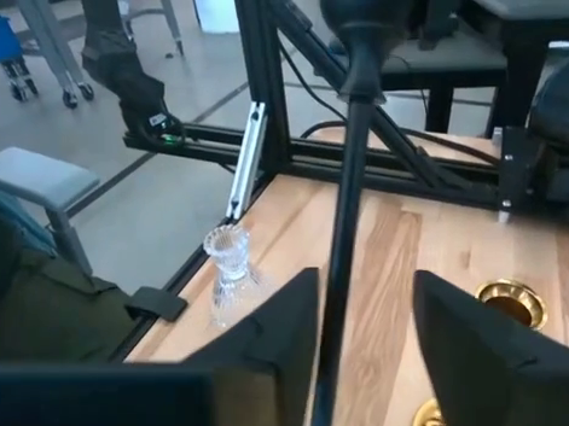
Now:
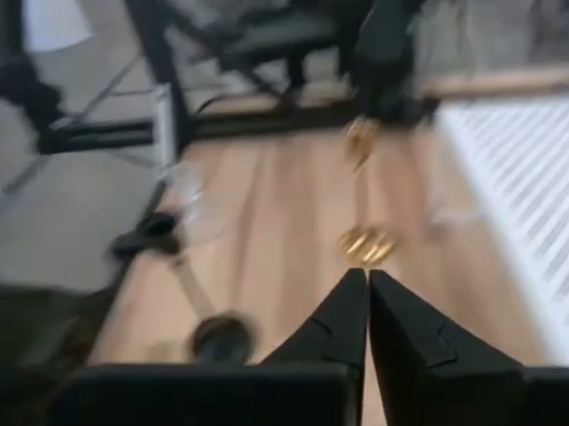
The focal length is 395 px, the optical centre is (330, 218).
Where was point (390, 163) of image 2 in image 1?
[536, 289]
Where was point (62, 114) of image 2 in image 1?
[160, 109]
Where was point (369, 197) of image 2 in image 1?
hidden
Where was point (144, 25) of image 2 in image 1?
[251, 28]
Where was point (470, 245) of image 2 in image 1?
out of view
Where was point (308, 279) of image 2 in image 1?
out of view
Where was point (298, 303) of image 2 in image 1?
out of view
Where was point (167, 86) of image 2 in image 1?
[260, 105]
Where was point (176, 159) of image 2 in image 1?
[255, 193]
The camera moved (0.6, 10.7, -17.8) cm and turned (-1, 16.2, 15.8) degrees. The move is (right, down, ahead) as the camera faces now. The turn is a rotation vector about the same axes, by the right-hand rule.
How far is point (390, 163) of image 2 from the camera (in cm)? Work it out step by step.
Match in image 1: (536, 289)
Lens distortion: small
Corrected for the turn = (536, 289) rotated by (1, -16.2, -15.8) degrees = (419, 237)
Disparity in y = 237 - 163 = 74 px
Pixels from centre = 237 - 218 = 19 px
Depth = (focal length × move down - pixels from centre × move ahead) / disparity = (395 × 10.7 - 19 × (-17.8)) / 74 = (4226.5 - (-338.2)) / 74 = 4564.7 / 74 = 61.7 cm
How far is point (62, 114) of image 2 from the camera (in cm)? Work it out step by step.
Match in image 1: (160, 109)
Lens distortion: small
Corrected for the turn = (160, 109) rotated by (1, -16.2, -15.8) degrees = (-27, 157)
Disparity in x = -27 - 62 = -89 px
Pixels from centre = -27 - 330 = -357 px
Depth = (focal length × move right - pixels from centre × move ahead) / disparity = (395 × 0.6 - (-357) × (-17.8)) / (-89) = (237 - 6354.6) / (-89) = -6117.6 / (-89) = 68.7 cm
